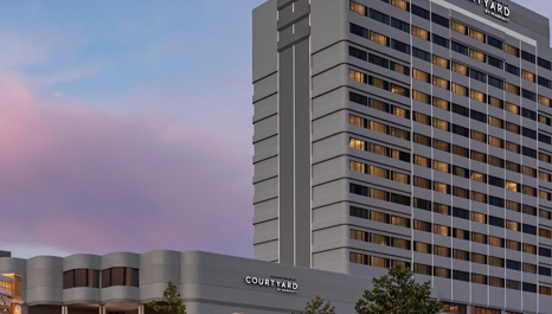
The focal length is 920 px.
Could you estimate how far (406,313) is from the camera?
65471mm

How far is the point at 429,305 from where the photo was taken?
219 ft

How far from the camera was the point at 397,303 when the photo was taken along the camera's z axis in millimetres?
66270

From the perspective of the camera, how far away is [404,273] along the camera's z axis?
68034 millimetres

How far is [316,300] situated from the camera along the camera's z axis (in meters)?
74.7

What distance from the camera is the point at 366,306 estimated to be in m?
70.5

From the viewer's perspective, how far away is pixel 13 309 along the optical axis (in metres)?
43.9

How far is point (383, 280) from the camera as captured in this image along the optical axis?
6929 centimetres
